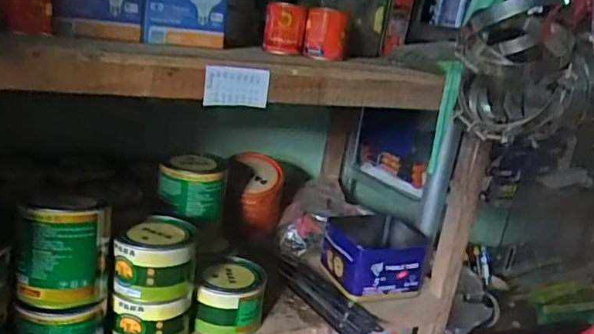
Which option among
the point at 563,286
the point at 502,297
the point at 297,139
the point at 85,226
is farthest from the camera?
the point at 563,286

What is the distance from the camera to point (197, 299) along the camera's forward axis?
0.71 meters

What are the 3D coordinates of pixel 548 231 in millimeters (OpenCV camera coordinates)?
(788, 203, 1779)

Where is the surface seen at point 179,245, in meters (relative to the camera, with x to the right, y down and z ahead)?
(-0.138, 0.092, 0.647)

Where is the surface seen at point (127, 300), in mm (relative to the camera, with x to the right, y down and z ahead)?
(-201, 158, 647)

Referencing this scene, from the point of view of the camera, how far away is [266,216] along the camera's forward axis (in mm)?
973

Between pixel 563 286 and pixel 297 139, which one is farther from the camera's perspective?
pixel 563 286

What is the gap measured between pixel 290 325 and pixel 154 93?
39.1 cm

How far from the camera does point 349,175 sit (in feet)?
4.04

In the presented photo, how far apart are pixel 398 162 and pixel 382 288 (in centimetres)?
31.5

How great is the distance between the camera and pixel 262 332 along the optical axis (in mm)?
748

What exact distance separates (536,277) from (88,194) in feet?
3.83

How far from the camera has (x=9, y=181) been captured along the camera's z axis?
2.446 ft

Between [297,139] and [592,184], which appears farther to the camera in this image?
[592,184]

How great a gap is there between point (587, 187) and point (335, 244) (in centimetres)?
77.8

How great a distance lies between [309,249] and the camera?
99.1 centimetres

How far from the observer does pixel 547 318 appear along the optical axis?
1334mm

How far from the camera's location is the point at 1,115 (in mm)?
832

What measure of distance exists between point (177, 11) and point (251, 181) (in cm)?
34.4

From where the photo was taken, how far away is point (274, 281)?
869 mm

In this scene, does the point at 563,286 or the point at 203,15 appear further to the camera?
the point at 563,286

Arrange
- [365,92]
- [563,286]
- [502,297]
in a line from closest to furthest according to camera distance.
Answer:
1. [365,92]
2. [502,297]
3. [563,286]

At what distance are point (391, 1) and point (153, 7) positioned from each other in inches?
18.00
